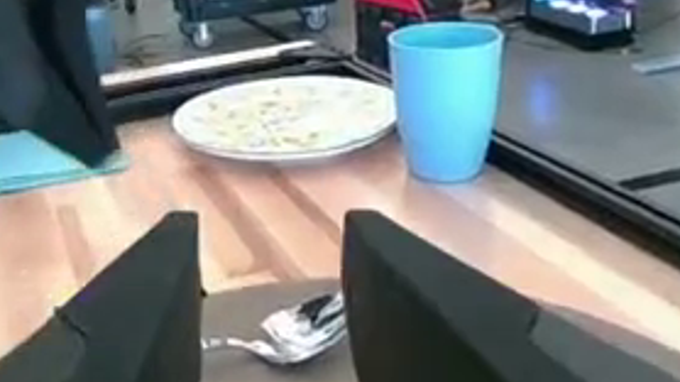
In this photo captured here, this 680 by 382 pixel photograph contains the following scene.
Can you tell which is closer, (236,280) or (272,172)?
(236,280)

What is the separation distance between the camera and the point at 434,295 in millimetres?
82

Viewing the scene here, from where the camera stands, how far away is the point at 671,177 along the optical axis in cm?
251.4

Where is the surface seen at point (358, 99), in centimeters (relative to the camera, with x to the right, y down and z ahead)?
(1.4, -8.2, 71.3)

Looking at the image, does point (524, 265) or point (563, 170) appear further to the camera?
point (563, 170)

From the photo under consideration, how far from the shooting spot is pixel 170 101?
0.765 m

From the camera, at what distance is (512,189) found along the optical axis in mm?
588

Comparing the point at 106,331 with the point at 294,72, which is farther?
the point at 294,72

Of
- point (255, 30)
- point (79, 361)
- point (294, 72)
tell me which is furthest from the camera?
point (255, 30)

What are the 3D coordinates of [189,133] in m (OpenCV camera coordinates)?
(-0.129, -0.049, 0.665)

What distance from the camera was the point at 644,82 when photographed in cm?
326.9

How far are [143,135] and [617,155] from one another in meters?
2.193

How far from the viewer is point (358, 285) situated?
98 millimetres

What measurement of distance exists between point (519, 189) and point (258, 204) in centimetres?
18.4

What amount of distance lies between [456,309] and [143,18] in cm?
367.9

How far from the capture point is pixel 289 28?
348.4 centimetres

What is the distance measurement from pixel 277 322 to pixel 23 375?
37.2 cm

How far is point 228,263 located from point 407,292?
1.374 feet

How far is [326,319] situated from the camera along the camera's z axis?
0.433 m

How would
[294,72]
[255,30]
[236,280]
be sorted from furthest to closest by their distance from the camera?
[255,30] → [294,72] → [236,280]

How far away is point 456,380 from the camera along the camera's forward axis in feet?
0.246

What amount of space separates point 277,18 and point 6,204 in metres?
3.107

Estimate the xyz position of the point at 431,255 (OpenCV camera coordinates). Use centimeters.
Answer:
(1.0, 0.7, 9.2)
